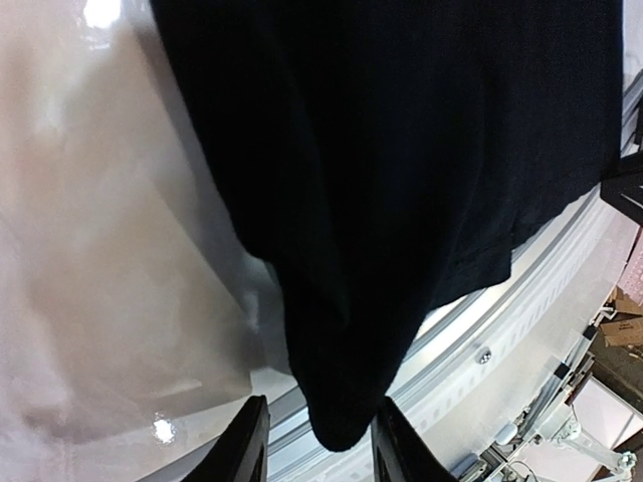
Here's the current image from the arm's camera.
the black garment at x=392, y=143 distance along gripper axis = 0.010 m
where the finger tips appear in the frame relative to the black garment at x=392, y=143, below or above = Below
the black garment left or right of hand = Right
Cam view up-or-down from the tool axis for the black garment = Up
